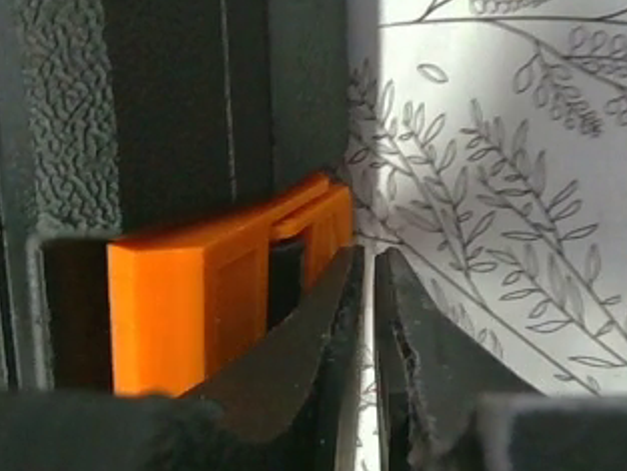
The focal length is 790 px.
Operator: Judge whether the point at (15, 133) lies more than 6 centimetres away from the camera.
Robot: Yes
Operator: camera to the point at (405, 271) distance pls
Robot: 12.7 centimetres
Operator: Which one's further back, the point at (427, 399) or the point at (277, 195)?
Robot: The point at (277, 195)
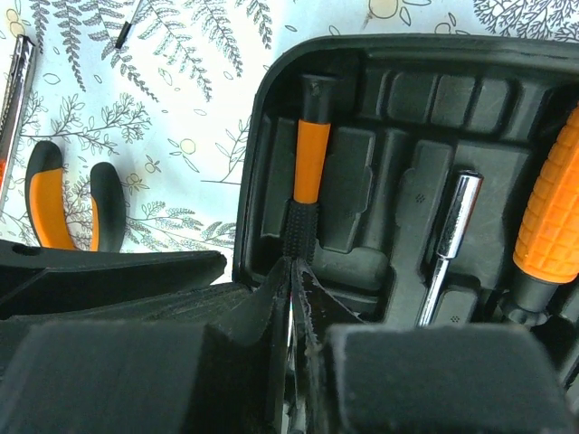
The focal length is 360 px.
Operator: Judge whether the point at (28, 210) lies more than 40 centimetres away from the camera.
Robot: No
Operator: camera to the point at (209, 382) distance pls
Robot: 3.1 centimetres
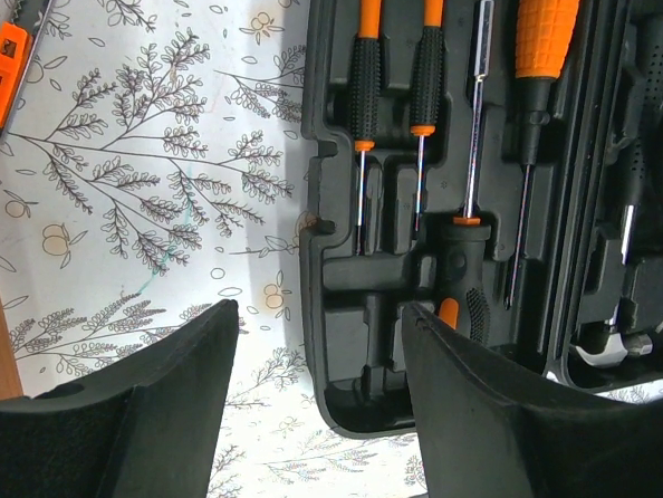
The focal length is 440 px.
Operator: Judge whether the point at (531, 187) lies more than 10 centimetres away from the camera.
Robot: Yes
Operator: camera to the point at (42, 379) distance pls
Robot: 19.0 centimetres
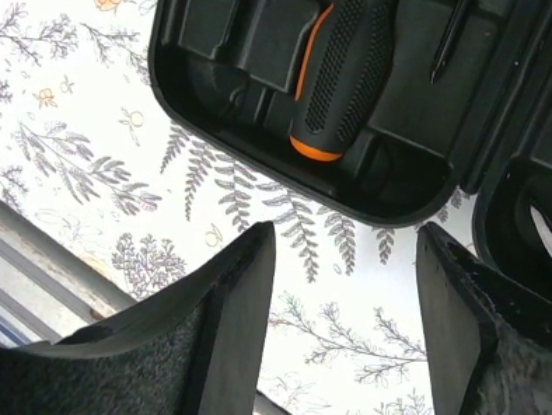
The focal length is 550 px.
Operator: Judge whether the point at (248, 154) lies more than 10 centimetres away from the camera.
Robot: Yes
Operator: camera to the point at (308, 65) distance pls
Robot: 20.3 centimetres
